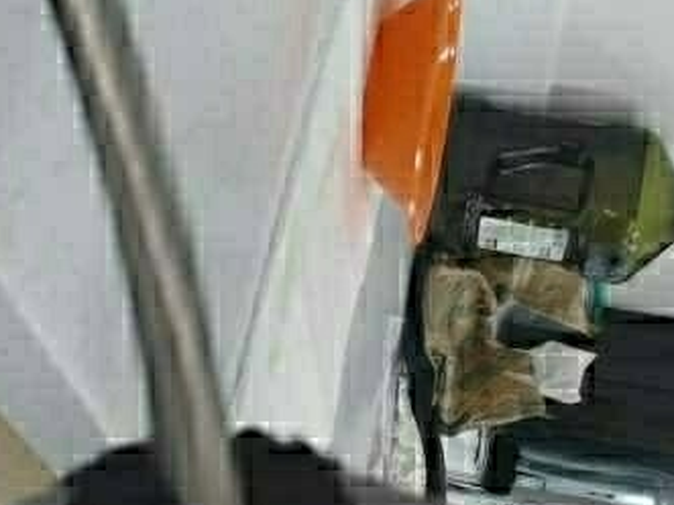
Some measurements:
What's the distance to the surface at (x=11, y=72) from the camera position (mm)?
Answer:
305 mm
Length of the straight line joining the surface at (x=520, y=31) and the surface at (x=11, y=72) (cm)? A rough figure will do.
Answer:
95 cm
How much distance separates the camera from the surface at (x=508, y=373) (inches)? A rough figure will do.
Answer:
56 in
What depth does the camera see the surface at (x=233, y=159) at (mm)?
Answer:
525 mm
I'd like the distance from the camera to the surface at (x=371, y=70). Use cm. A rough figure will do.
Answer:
80 cm
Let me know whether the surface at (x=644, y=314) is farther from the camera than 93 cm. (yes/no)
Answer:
yes
